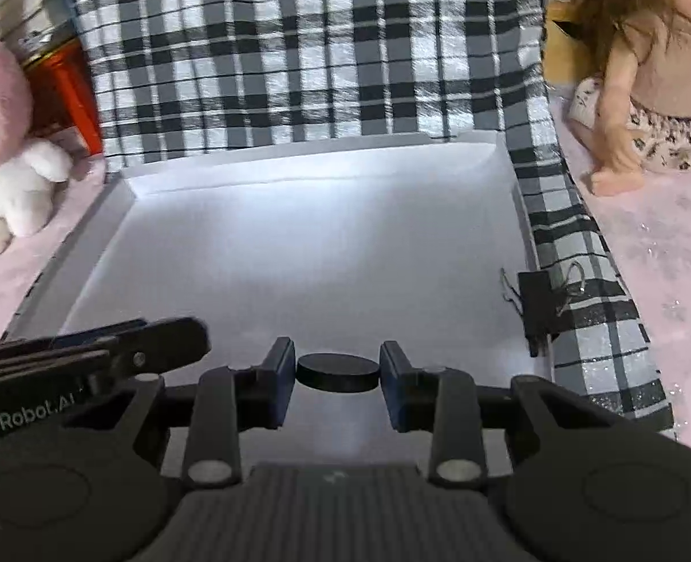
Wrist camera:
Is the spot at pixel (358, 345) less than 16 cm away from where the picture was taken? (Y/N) N.
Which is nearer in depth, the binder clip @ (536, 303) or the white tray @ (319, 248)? Looks like the binder clip.
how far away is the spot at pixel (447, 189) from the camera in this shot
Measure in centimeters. 26.9 cm from the camera.
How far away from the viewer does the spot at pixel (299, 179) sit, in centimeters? That's 30.2 cm.
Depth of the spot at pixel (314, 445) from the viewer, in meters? 0.184 m or so.
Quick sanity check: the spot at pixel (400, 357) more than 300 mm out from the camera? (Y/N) N.
